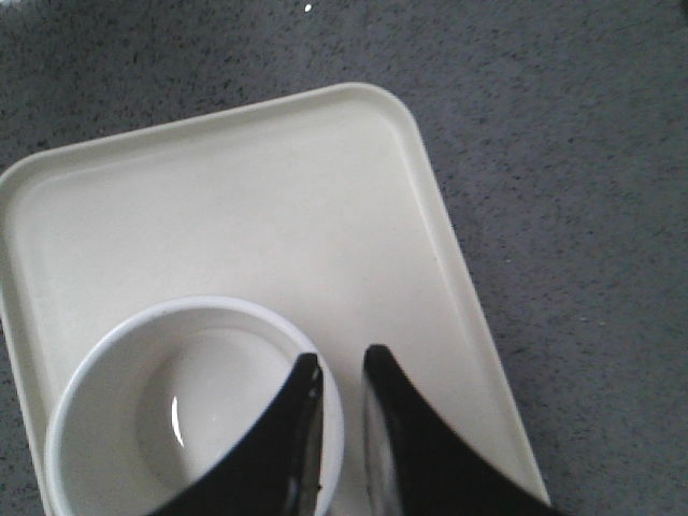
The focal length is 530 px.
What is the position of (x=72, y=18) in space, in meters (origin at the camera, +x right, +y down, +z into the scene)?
(-0.146, -0.123, 0.291)

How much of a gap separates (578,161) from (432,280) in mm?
121

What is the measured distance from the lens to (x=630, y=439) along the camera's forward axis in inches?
11.45

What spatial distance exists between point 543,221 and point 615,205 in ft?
0.159

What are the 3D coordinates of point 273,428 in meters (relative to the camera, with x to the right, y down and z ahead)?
(-0.010, 0.028, 0.082)

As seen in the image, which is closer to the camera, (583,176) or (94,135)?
(94,135)

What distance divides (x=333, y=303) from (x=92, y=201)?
134mm

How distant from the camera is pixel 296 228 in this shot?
28.4 centimetres

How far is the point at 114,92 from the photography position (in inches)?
11.27

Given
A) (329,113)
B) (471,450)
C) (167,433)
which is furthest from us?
(329,113)

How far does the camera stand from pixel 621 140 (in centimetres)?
32.9

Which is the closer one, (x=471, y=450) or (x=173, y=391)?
(x=471, y=450)

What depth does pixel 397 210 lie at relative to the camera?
11.56 inches

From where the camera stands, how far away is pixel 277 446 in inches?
3.04

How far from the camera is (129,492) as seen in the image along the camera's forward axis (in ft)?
0.724

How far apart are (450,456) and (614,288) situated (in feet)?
0.901

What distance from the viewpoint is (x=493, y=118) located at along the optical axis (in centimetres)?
31.8

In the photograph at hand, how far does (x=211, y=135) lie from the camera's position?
28.5 centimetres

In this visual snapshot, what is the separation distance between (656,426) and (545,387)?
67 millimetres

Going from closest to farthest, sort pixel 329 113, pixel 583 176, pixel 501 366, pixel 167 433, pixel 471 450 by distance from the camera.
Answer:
pixel 471 450 < pixel 167 433 < pixel 501 366 < pixel 329 113 < pixel 583 176

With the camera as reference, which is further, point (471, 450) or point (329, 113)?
point (329, 113)

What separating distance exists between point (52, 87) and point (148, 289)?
0.120 meters

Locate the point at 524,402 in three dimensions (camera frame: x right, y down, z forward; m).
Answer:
(0.098, 0.084, 0.285)
